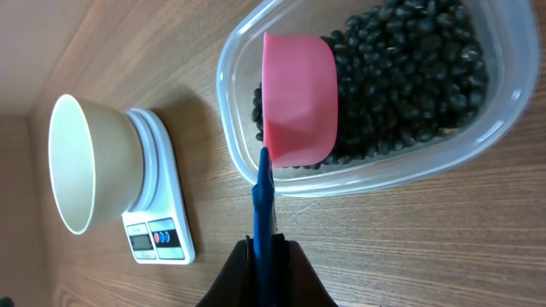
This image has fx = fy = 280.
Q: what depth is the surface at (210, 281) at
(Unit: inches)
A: 13.2 inches
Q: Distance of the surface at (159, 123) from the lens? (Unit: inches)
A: 14.1 inches
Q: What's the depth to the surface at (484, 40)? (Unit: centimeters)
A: 13.5 centimeters
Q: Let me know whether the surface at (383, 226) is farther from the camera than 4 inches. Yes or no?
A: Yes
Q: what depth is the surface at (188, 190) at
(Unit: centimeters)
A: 35.2 centimeters
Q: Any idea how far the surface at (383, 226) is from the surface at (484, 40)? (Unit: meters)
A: 0.130 meters
